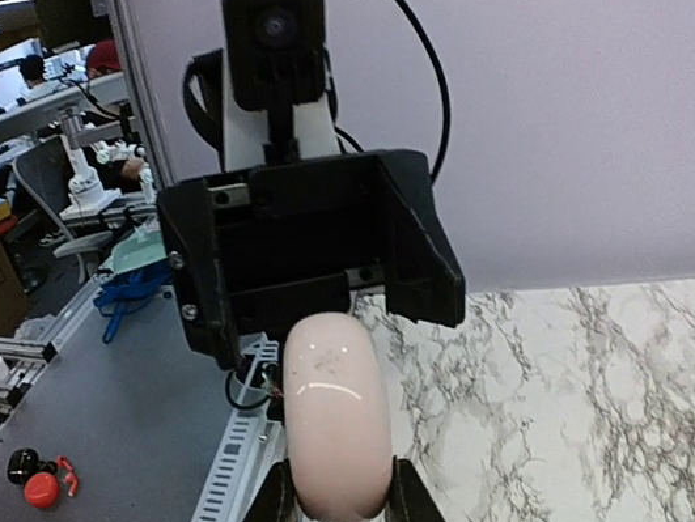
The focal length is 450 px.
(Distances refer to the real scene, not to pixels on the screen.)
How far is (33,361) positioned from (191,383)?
33.8cm

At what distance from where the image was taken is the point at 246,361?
0.604m

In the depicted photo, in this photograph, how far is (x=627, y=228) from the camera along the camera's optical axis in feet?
2.134

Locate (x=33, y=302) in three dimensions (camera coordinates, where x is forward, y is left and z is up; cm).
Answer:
(236.8, 198.2, -27.4)

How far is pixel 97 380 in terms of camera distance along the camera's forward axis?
593 millimetres

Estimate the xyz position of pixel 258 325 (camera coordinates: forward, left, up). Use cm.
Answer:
(19.0, 3.8, -2.8)

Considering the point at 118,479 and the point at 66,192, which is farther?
the point at 66,192

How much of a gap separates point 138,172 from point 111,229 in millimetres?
182

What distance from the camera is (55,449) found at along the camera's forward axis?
47.9 cm

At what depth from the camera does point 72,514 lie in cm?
39.5

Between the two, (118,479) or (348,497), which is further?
(118,479)

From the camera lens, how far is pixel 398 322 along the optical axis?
638mm

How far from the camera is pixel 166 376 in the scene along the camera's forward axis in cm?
59.4

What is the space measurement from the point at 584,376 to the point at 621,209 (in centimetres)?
30.5

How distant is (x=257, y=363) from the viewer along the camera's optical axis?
0.601 meters

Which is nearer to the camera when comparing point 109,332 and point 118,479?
point 118,479

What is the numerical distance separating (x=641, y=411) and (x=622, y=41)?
491 mm
